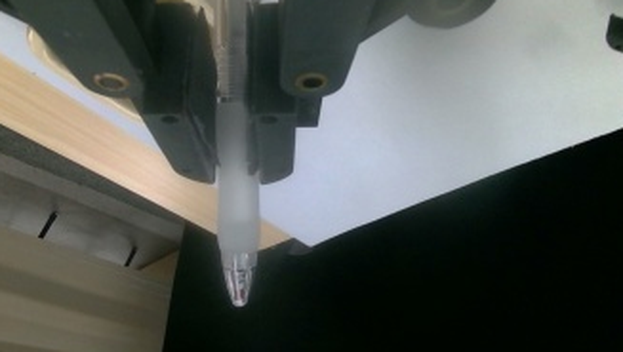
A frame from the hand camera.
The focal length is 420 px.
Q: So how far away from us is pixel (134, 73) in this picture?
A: 6.3 cm from the camera.
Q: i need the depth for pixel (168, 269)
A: Pixel (168, 269) sits about 198.5 cm away.
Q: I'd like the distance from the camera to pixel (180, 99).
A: I'd estimate 6.9 cm.
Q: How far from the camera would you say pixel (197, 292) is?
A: I'd estimate 124.5 cm.
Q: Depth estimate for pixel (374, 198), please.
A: That's 50.8 cm.
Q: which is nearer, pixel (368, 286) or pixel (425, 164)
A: Pixel (425, 164), I think.
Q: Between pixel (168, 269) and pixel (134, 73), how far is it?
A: That's roughly 209.3 cm.
